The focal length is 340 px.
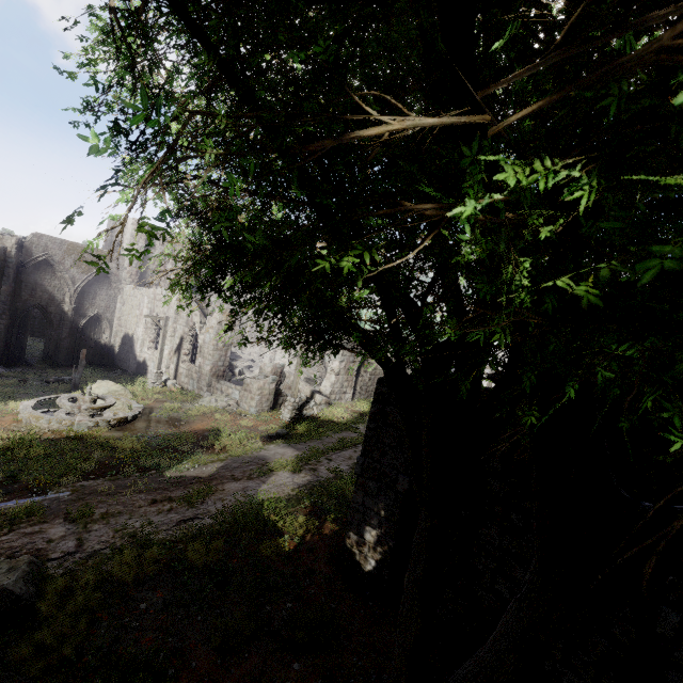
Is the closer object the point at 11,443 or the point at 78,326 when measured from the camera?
the point at 11,443

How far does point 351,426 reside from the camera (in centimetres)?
1948

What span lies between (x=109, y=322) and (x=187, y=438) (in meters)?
22.3

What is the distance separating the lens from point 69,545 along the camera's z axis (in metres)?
7.29

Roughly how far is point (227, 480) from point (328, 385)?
13.8 m

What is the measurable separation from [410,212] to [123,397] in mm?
19132

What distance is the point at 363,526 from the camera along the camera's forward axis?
7.91 meters

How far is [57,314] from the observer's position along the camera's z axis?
27031mm

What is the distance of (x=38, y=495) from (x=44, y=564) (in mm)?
2875

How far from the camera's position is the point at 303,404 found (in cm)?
2159

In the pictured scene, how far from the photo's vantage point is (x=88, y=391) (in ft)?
48.1

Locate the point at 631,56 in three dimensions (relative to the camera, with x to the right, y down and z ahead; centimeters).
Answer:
(59, -58, 70)

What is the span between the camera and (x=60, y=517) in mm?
8141

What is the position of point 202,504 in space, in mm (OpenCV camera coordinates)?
(-3922, 4583, 9617)

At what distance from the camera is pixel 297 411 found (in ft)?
62.7

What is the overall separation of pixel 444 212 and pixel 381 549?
8.06 metres

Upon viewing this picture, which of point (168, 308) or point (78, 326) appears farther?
point (78, 326)

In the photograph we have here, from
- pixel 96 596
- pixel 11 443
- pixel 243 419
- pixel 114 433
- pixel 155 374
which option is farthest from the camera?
pixel 155 374

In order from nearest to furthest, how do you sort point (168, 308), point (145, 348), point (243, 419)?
point (243, 419), point (168, 308), point (145, 348)

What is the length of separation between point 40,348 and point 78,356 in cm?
804

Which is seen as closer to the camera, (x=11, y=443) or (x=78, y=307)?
(x=11, y=443)

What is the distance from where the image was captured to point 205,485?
10.6 m

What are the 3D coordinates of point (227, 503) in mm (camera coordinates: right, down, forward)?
(-3284, 4671, 9867)
